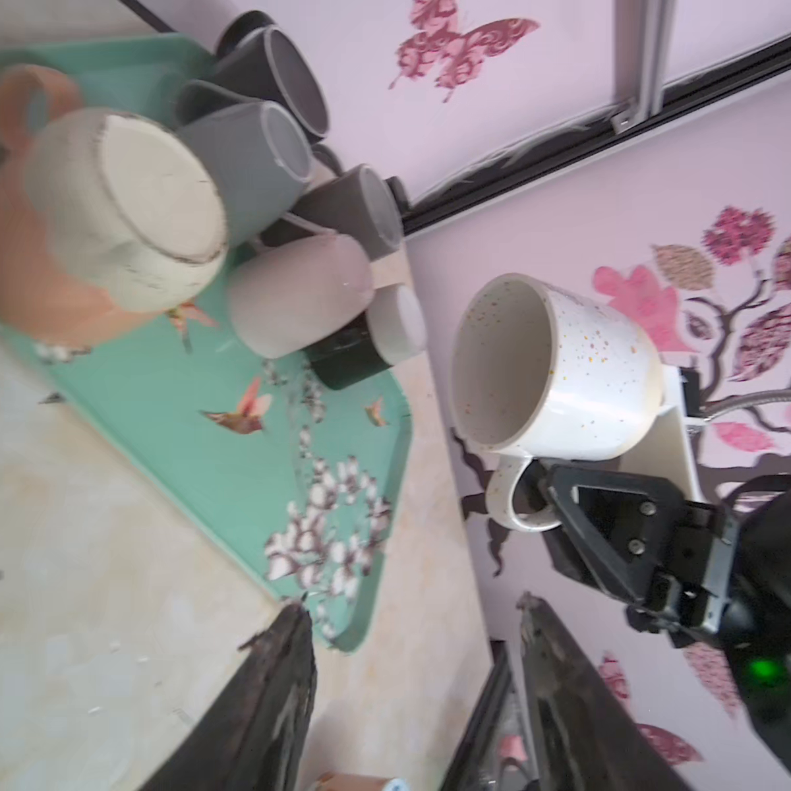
Placing cropped thumbnails of the mug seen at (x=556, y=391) and the handle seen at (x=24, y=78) side by side in their original left-to-right order, which would be at the right end, the mug or the handle? the mug
If you listed the objects in the order a Hebrew reader scans a line, which comes first, the mug or the handle? the mug
If the camera pans steadily, which direction, left or right, makes the green floral tray seen at (x=275, y=457) drop out of view soonest? right
If the picture loses rows of pixels from its bottom, does the handle outlast the mug? yes
